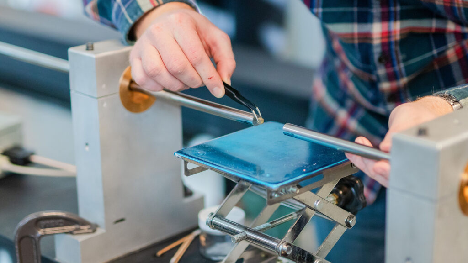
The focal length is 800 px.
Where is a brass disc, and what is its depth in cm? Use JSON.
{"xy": [133, 95], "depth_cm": 124.5}
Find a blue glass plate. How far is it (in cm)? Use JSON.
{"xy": [264, 156], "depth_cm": 102.6}
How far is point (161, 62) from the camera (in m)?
1.125
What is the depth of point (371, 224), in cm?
150.4
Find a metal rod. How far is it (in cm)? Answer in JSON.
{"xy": [203, 105], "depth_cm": 116.1}
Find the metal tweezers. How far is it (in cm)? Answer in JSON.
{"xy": [241, 100], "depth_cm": 111.2}
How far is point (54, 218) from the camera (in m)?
1.192
